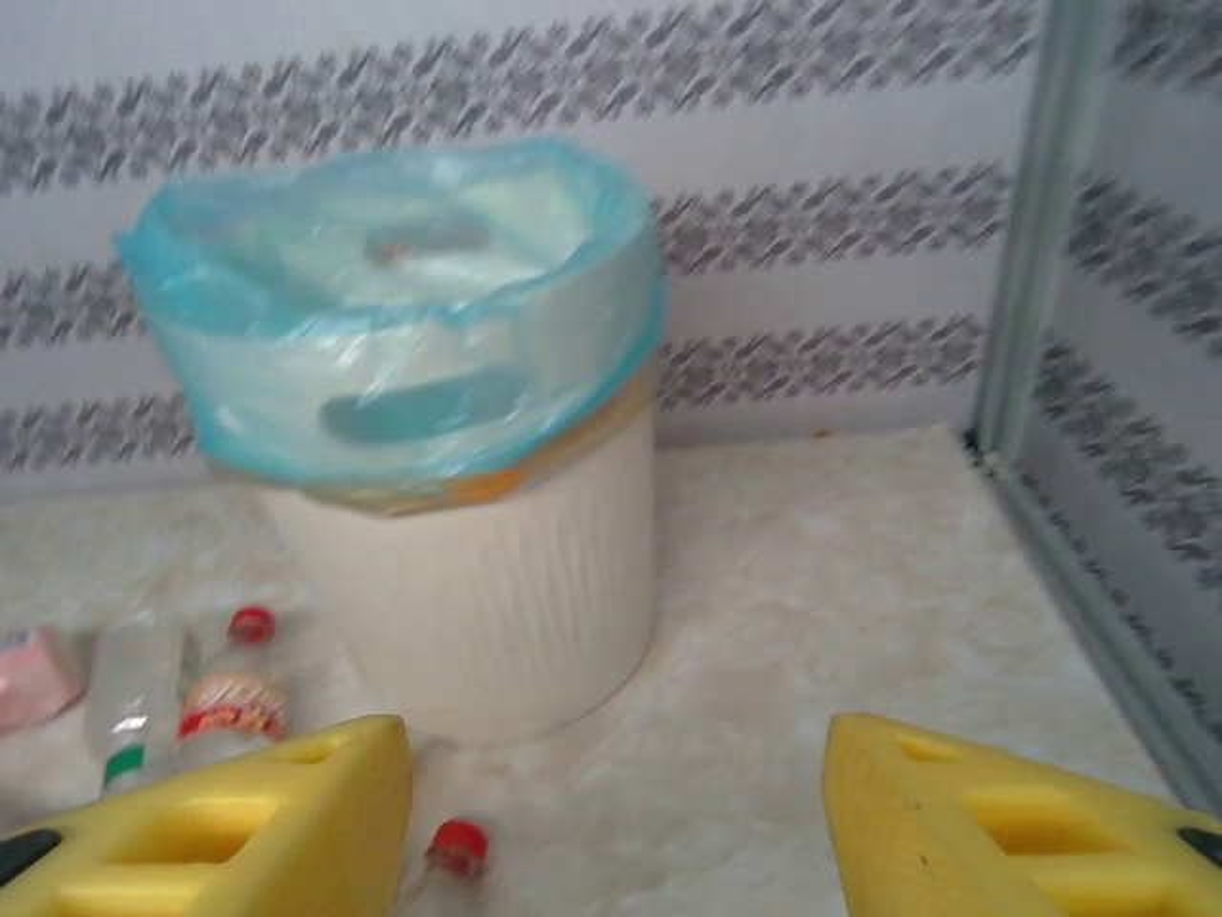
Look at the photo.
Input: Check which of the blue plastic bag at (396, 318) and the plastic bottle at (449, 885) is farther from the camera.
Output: The plastic bottle.
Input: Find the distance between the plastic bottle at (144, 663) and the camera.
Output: 50.4 centimetres.
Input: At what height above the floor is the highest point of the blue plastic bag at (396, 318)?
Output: 32.3 centimetres.
